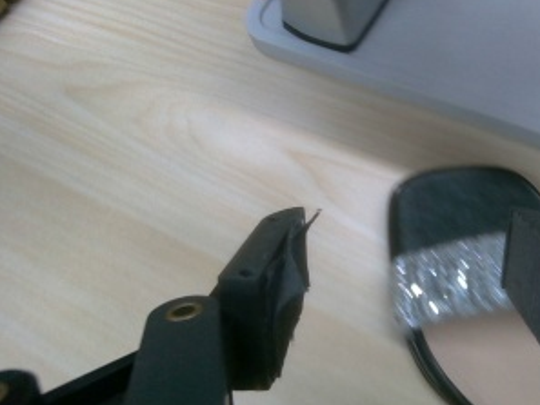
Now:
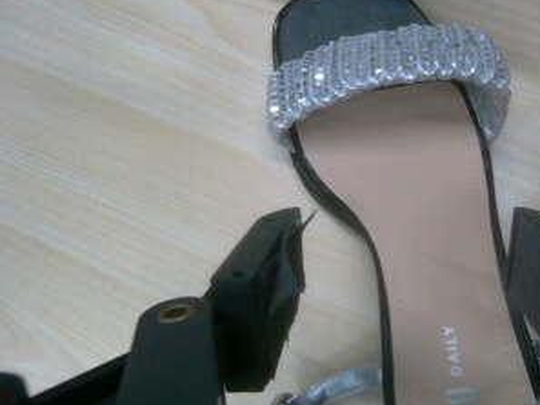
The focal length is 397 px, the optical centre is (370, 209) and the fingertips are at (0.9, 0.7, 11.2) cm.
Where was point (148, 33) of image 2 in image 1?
[252, 190]
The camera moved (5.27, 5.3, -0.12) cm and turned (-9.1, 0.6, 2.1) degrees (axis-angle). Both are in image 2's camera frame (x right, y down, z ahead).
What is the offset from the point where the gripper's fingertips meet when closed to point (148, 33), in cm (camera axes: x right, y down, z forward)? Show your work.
In image 1: (252, 190)
Lens distortion: small
Without the rotation = (252, 190) rotated by (9.1, -0.6, -2.1) degrees = (243, 130)
Disparity in y = 130 - 33 = 97 px
Pixels from centre = 130 - 209 = -79 px
Depth = (focal length * move down - pixels from centre * move ahead) / disparity = (397 * 5.3 - (-79) * (-0.12)) / 97 = (2104.1 - 9.48) / 97 = 2094.62 / 97 = 21.6 cm
Right of the camera ≈ -12.3 cm
Down from the camera ≈ -9.6 cm
Offset = (right, down, depth) - fingertips = (-12.3, -9.6, 21.6) - (0.9, 0.7, 11.2) = (-13.2, -10.3, 10.4) cm
Between the fingers? no
